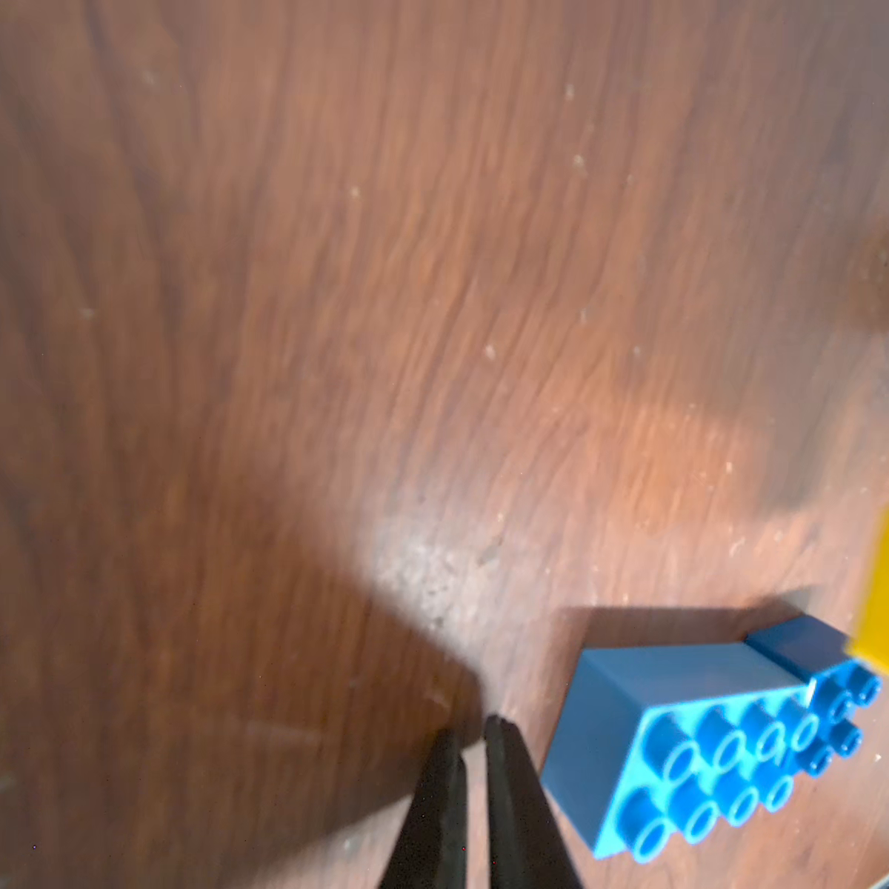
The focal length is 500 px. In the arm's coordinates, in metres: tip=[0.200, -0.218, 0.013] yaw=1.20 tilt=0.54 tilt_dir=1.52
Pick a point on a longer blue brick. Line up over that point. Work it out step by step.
Longer blue brick: at (681, 739)
Going straight down, the gripper lands at: (480, 724)
Offset right in the image ≈ 0.032 m
Offset up in the image ≈ 0.000 m
Image right, in the arm's axes = (cos(yaw), sin(yaw)) = (cos(1.20), sin(1.20)) = (0.362, 0.932)
Image up, in the arm's axes = (-sin(yaw), cos(yaw)) = (-0.932, 0.362)
Move = offset right · image right + offset up · image up = 0.032 · (0.362, 0.932) + 0.000 · (-0.932, 0.362) = (0.012, 0.030) m
Goal = tip + move = (0.200, -0.218) + (0.012, 0.030) = (0.212, -0.188) m
Distance to move = √(0.012² + 0.030²) = 0.032 m
Lined up before moving (within 0.02 m)? 0.032 ≥ 0.02, so no
